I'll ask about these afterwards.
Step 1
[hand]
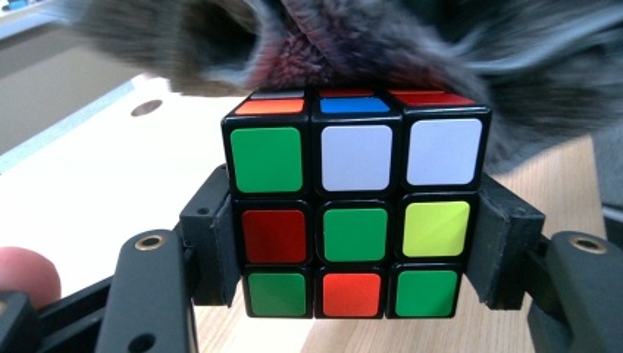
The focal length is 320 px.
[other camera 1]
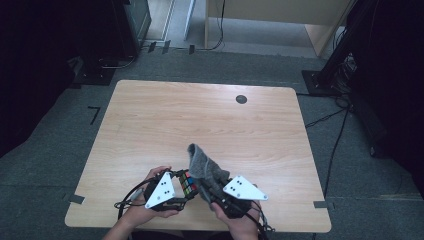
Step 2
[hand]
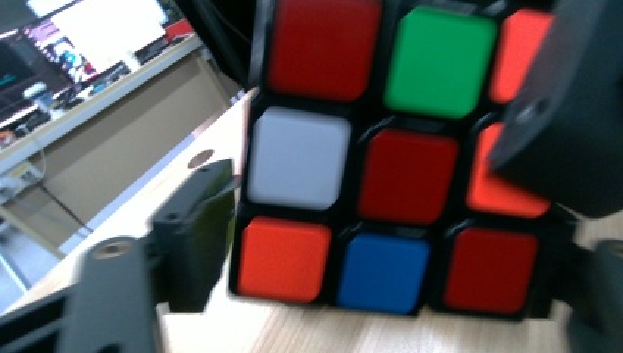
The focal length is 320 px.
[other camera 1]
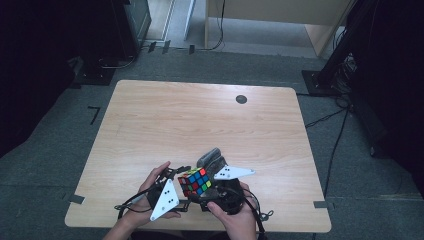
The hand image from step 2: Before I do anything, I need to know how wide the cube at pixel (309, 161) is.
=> The cube at pixel (309, 161) is roughly 2.4 cm across.
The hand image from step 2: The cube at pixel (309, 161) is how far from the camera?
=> The camera's distance to the cube at pixel (309, 161) comes out to 8.1 cm.
